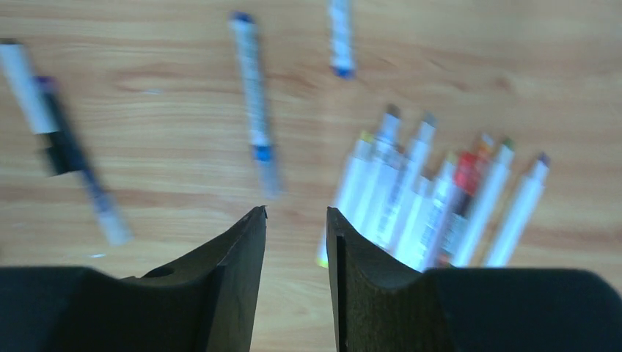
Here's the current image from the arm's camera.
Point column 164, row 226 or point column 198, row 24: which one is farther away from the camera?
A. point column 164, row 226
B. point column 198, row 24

A.

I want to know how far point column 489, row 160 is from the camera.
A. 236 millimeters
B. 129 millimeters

A.

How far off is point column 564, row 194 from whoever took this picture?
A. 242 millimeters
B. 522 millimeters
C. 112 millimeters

A.

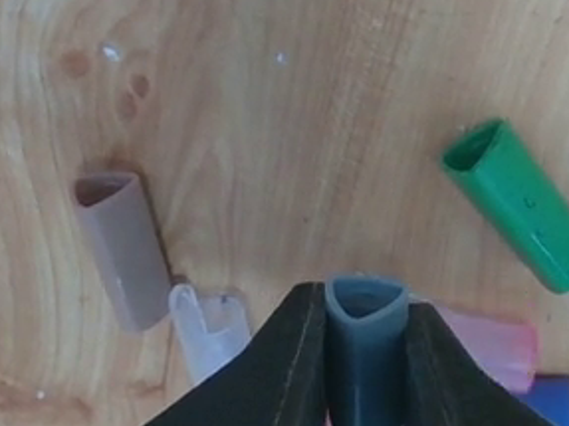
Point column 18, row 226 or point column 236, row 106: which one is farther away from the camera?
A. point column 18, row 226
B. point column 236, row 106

A.

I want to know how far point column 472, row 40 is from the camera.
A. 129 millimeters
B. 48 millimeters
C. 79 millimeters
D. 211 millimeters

A.

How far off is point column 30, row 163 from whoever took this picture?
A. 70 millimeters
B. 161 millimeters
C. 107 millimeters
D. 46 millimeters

B.

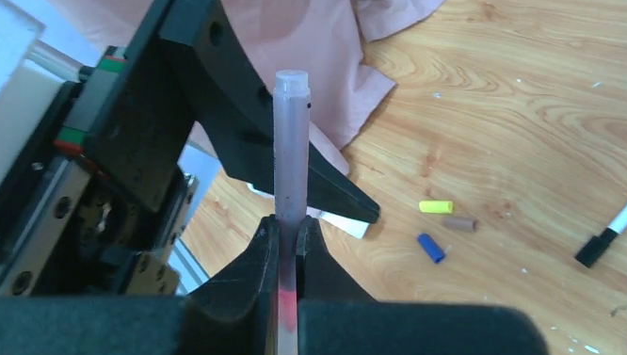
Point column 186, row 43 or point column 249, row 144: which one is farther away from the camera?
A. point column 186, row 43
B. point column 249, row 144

B.

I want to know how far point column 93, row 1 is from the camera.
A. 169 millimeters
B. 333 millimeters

B.

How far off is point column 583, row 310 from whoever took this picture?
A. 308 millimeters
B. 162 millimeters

A.

